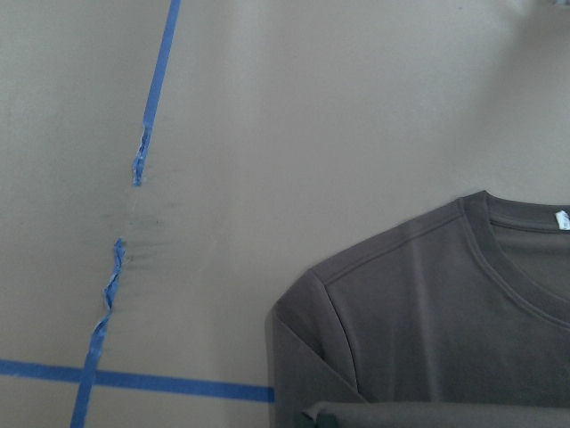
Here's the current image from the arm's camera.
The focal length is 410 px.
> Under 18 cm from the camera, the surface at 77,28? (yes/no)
no
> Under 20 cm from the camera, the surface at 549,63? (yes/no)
no
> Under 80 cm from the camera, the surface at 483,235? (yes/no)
yes
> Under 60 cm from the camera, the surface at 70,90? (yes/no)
yes
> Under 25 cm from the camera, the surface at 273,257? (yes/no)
no
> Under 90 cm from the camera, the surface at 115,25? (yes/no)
yes
